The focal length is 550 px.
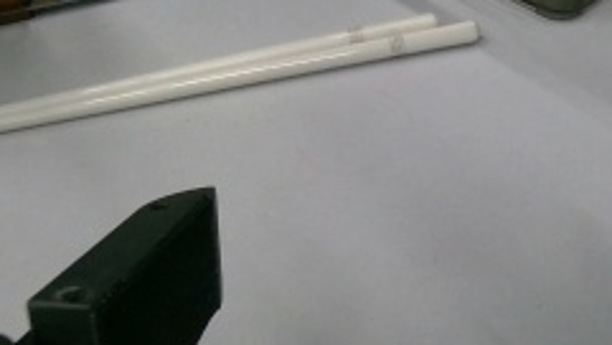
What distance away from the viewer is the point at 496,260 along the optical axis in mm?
142

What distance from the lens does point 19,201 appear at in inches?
7.64

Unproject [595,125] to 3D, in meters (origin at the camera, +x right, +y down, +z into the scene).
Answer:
(0.092, -0.015, 0.164)

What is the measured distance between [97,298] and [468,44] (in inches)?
6.79

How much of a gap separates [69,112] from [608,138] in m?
0.190

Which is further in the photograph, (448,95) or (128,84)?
(128,84)

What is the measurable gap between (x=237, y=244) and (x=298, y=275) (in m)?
0.022

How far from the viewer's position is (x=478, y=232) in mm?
149

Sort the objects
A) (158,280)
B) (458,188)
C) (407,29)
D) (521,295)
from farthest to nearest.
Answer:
(407,29) → (458,188) → (521,295) → (158,280)

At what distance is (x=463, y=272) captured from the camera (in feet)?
0.466

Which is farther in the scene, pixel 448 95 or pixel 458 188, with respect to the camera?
pixel 448 95

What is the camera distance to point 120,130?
20.7cm

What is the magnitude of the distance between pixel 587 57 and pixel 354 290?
0.120m

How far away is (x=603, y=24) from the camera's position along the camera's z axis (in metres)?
0.195

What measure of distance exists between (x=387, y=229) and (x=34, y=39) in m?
0.188

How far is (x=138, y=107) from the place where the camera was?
0.215 meters

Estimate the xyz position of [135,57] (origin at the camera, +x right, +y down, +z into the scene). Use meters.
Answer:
(-0.068, -0.047, 0.235)

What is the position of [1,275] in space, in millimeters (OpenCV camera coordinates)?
(-88, 30, 175)

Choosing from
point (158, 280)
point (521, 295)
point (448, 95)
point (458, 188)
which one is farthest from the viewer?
point (448, 95)

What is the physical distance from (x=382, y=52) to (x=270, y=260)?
9.2 cm

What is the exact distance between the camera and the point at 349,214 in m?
0.162

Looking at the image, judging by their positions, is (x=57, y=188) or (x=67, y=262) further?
(x=57, y=188)

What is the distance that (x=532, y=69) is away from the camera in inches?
7.33
